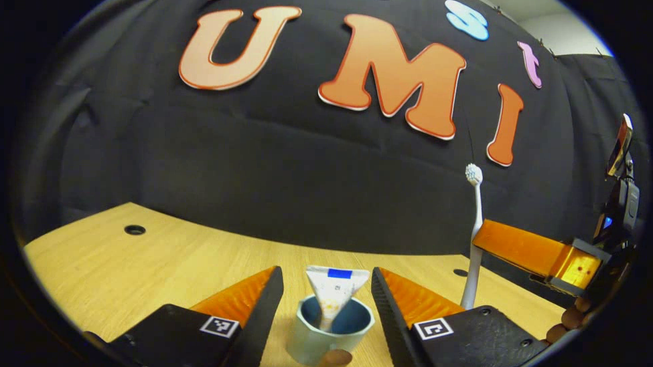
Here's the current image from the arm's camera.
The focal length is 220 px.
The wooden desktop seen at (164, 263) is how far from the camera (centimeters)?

29.2

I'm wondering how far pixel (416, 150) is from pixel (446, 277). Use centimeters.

40.8

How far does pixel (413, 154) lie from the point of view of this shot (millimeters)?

516

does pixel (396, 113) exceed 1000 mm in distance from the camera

no

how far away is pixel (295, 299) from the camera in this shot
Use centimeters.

32.4

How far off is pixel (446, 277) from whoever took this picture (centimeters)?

47.2

